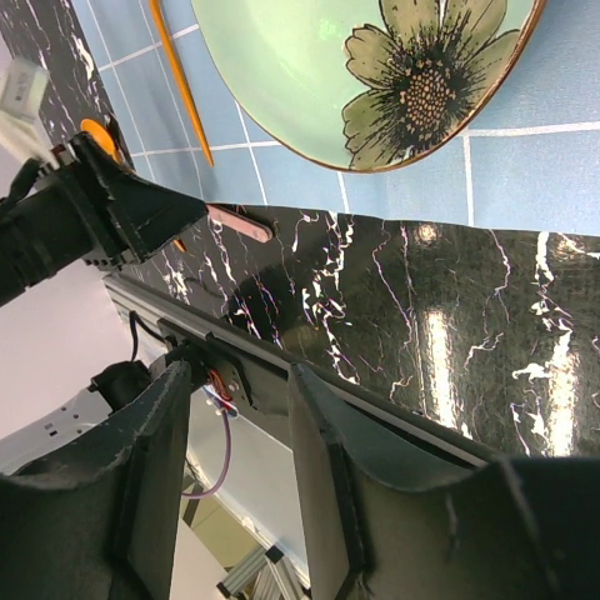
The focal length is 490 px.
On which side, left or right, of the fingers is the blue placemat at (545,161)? right
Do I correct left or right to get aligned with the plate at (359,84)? right
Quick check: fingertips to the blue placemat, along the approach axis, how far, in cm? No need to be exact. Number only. 9
